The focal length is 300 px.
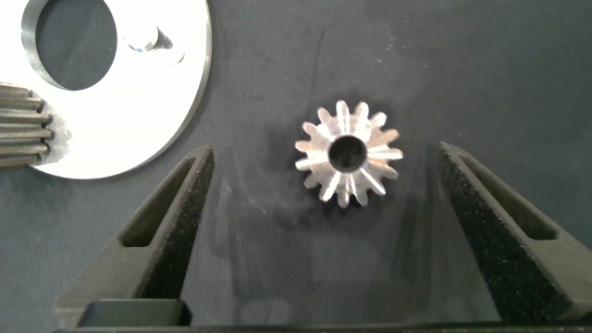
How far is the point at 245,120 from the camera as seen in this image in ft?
0.481

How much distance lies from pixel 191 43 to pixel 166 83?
0.022m

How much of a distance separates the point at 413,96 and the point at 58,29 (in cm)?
18.0

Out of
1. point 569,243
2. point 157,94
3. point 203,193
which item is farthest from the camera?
point 157,94

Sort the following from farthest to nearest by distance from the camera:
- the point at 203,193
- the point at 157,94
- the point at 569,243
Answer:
the point at 157,94, the point at 203,193, the point at 569,243

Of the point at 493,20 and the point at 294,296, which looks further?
the point at 294,296

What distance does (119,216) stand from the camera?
0.162 meters

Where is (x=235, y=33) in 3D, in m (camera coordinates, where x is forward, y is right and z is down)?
(0.142, -0.031, -0.063)

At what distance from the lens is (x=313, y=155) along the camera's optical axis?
12.3cm

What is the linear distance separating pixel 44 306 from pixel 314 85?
0.656 ft

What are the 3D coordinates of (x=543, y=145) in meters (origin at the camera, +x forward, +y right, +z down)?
(0.132, 0.108, -0.009)

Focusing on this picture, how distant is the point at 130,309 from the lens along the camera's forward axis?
0.201 feet

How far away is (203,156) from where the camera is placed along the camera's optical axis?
0.116 m

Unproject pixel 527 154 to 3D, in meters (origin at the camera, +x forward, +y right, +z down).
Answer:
(0.133, 0.102, -0.005)

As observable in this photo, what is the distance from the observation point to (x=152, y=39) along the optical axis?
0.115 meters

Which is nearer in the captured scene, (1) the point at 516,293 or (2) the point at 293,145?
(1) the point at 516,293

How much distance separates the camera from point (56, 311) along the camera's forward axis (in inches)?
2.47

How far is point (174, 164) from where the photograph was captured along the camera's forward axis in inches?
6.07

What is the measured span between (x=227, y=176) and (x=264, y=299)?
0.221ft

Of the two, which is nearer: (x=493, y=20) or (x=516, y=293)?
(x=516, y=293)

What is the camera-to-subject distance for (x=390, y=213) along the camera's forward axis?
0.471 feet

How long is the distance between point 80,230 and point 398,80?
7.27 inches

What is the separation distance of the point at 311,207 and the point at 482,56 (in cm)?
10.2
